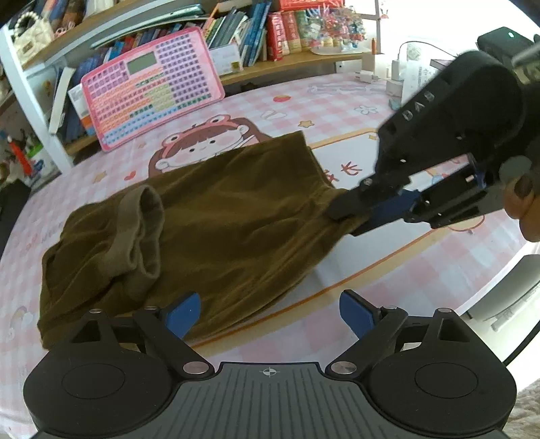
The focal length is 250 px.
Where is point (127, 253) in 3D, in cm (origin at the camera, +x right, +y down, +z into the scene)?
(-12.6, 1.8, 19.6)

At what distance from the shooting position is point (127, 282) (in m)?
0.20

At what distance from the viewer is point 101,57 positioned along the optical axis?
413 millimetres

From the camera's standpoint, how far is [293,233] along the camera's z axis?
22.0cm

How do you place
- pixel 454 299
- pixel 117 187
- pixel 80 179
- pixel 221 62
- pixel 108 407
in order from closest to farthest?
1. pixel 108 407
2. pixel 454 299
3. pixel 117 187
4. pixel 80 179
5. pixel 221 62

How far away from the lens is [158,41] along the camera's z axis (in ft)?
1.40

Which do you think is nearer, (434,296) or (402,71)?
(434,296)

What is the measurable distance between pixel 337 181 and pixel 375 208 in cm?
13.0

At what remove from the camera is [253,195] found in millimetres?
275

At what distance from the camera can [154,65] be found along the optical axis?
449mm

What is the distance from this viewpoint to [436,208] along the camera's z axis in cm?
14.8

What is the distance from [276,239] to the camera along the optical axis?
223 mm

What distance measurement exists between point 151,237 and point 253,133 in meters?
0.25

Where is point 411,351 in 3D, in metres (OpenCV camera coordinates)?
(0.042, 0.035, 0.061)

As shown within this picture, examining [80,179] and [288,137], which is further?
[80,179]

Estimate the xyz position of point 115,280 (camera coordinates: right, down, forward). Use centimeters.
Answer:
(-14.6, 4.5, 20.3)

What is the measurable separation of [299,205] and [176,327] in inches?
7.09

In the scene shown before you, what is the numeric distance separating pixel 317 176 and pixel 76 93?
0.61 meters

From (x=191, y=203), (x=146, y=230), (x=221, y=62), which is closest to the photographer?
(x=146, y=230)

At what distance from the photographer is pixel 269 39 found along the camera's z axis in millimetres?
539

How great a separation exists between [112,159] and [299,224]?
1.516ft

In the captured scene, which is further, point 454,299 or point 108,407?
point 454,299

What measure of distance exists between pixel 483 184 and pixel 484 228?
16.2 centimetres
